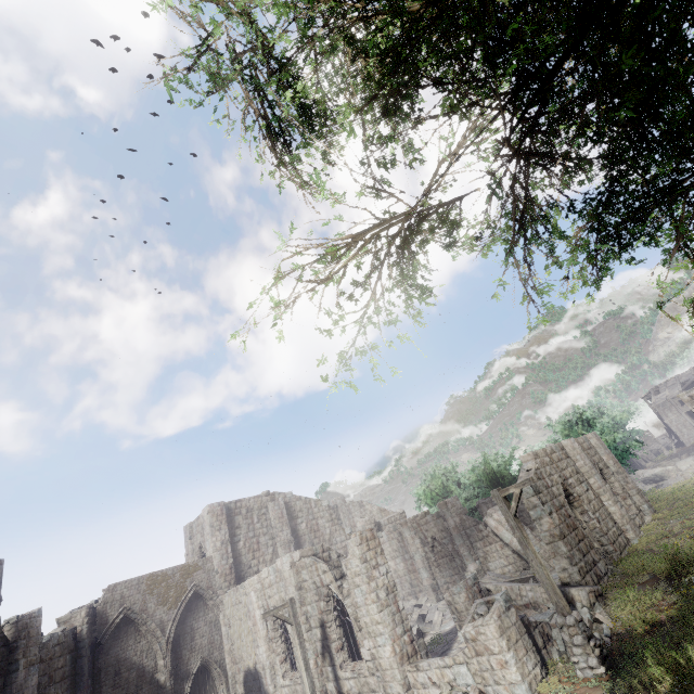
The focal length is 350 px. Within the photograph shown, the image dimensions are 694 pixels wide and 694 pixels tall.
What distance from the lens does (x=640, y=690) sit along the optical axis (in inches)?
305

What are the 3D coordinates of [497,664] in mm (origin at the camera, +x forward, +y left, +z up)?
(9742, -4217, -8905)

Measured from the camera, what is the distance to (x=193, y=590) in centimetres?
2253

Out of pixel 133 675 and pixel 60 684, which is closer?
pixel 60 684

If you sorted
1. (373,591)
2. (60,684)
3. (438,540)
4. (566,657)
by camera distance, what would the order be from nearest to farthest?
1. (566,657)
2. (373,591)
3. (60,684)
4. (438,540)

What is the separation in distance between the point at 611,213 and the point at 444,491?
46.9m

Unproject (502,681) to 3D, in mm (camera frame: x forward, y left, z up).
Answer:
(9594, -4302, -9249)

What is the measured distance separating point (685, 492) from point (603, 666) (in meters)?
22.9

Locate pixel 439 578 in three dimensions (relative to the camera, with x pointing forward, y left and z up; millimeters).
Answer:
(27219, -7273, -18160)

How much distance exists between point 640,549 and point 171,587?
26380 mm

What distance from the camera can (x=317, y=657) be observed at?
51.4ft

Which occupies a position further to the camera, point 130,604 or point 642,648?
point 130,604

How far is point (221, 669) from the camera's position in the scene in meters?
21.3

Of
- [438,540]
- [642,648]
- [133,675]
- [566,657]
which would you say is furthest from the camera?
[438,540]

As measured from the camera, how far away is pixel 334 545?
30.4m

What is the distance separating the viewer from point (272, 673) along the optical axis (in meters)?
18.1

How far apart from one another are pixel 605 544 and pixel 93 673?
2678cm

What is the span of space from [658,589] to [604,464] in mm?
13104

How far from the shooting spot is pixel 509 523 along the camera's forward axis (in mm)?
11141

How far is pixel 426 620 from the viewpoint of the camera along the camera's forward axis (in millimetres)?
20547

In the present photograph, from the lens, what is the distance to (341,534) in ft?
103

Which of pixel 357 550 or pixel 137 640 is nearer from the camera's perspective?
pixel 357 550

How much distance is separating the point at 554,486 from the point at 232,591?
2047cm
